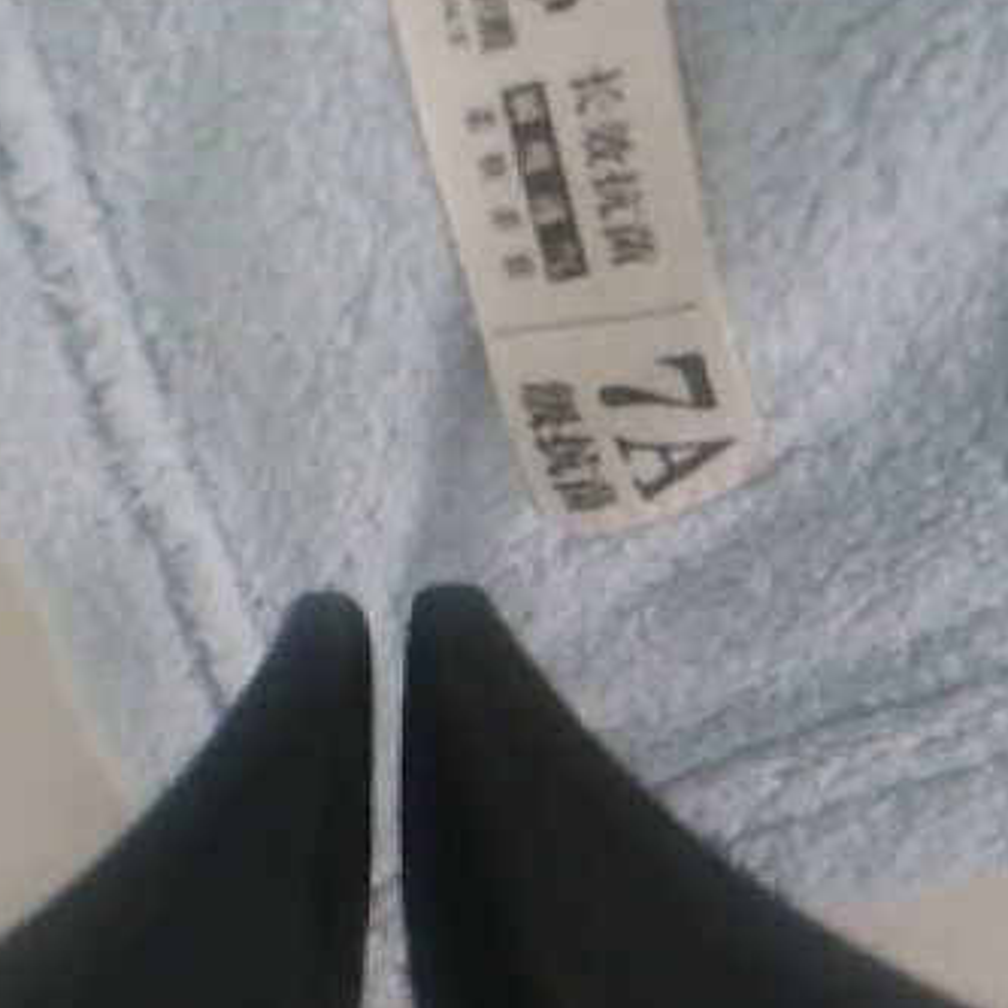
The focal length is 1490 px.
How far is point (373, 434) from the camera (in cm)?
13.5
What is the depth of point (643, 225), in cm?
12.1
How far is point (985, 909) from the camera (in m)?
0.15
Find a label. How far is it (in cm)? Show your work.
Pixel: (570, 171)
Edge pixels: (447, 214), (695, 160)
Size in the image = sqrt((695 - 447)**2 + (214 - 160)**2) = 254 px
Actual size ~ 2.1 cm
Distance from the camera = focal length * actual size / size in the image = 1490 * 2.1 / 254 = 12.3 cm
